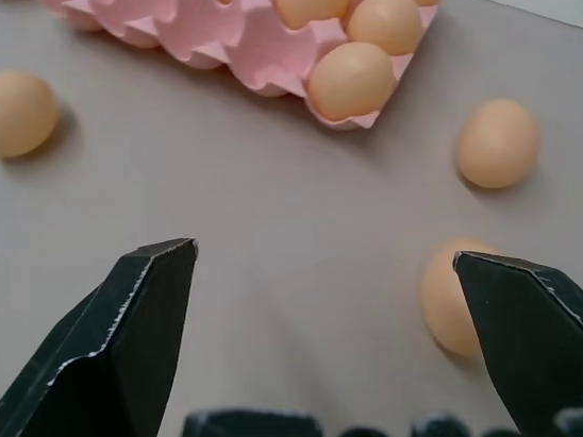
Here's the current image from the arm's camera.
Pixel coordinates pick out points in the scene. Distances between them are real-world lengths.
1. Please give distance of the spot at (130, 293) from the spot at (498, 122).
205 mm
2. How much depth separates the spot at (175, 360) from the spot at (480, 205)?
138 mm
3. depth of the spot at (130, 293)
65 mm
4. Can you see whether the spot at (567, 279) or the spot at (290, 48) is farther from the camera?
the spot at (290, 48)
5. Straight-line distance, the spot at (175, 360) to the spot at (567, 279)?
74 mm
